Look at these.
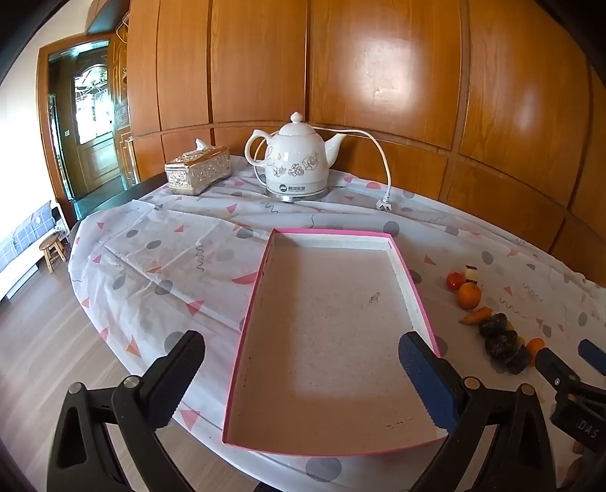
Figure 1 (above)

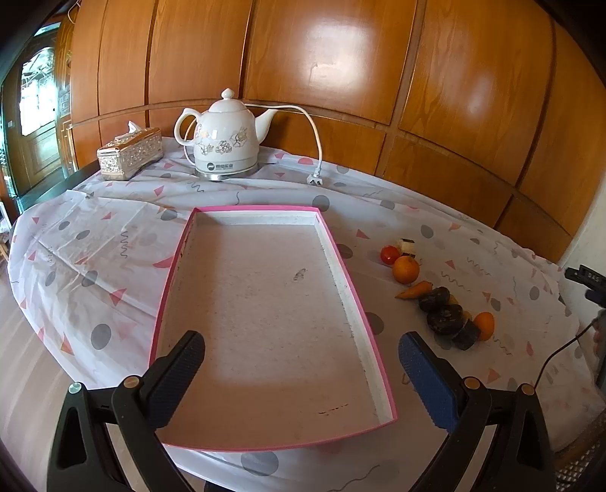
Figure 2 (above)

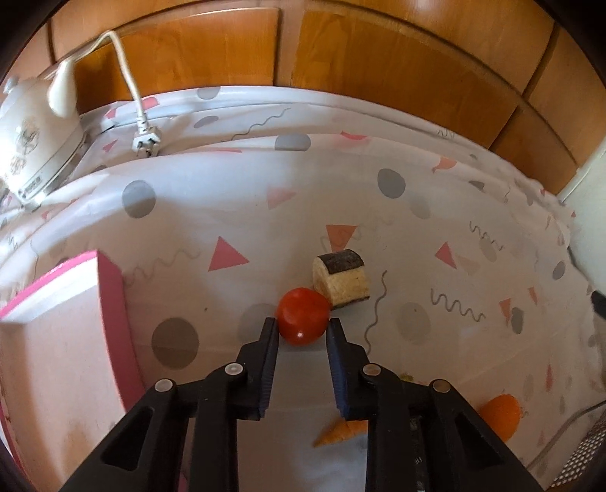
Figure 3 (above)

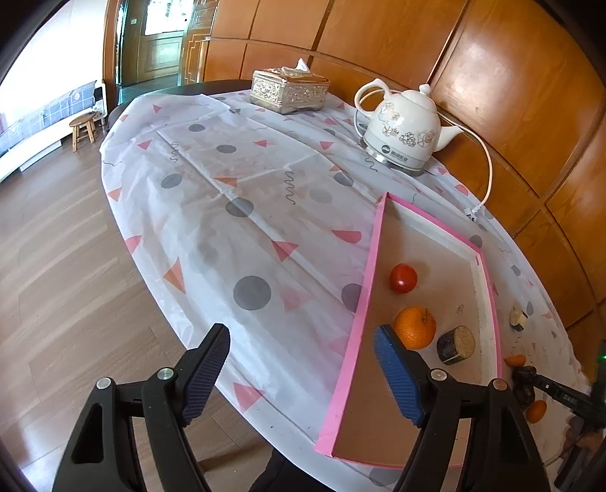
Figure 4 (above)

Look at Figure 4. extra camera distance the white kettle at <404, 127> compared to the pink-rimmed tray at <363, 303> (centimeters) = 16.9
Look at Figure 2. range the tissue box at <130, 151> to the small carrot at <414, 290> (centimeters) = 66.9
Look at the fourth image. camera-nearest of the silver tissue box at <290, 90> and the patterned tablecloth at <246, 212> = patterned tablecloth
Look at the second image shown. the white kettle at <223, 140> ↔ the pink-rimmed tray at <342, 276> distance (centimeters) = 35.7
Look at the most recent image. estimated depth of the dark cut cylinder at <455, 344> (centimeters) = 17.5
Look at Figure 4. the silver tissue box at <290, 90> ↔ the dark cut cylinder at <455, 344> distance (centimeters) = 54.6
